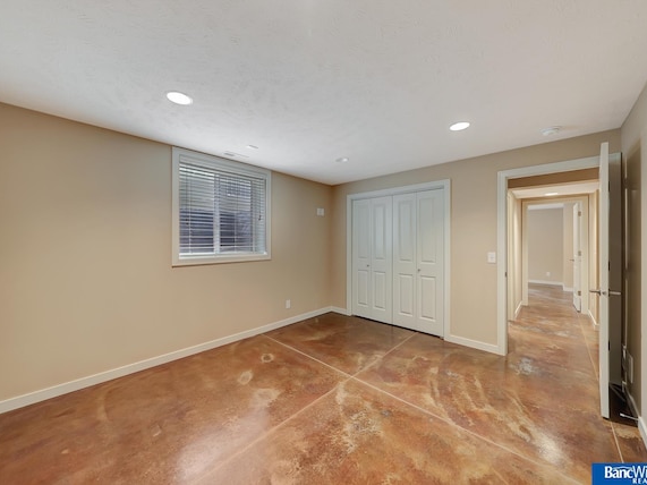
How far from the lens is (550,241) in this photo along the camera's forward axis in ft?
26.1

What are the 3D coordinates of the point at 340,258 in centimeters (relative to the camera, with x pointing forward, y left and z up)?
(474, -29, -30)

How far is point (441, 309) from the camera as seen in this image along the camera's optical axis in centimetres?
361

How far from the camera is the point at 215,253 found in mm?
3278

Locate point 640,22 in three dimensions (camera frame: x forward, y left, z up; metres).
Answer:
(1.29, -1.48, 1.03)

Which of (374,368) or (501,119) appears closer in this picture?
(501,119)

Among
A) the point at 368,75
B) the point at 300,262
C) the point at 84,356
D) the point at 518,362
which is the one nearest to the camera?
the point at 368,75

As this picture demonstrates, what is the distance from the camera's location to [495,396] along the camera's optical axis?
228 centimetres

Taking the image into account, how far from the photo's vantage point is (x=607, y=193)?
6.45 ft

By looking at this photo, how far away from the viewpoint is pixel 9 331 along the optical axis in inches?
75.8

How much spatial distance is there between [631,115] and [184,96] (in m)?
3.42

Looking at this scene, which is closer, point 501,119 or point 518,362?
point 501,119

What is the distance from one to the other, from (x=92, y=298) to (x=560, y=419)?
395 cm

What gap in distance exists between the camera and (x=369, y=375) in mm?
2583

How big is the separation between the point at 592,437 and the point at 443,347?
1.53 meters

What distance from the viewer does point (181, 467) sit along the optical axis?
4.90 ft

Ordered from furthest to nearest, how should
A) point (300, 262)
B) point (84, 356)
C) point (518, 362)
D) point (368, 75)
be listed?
point (300, 262) → point (518, 362) → point (84, 356) → point (368, 75)

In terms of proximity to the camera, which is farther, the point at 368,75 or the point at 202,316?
the point at 202,316

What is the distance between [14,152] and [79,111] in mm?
579

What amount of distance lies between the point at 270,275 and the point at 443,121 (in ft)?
9.33

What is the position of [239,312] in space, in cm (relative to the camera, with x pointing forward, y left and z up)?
(345, 114, -94)

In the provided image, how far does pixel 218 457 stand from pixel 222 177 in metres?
2.86

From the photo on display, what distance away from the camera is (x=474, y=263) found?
333 centimetres
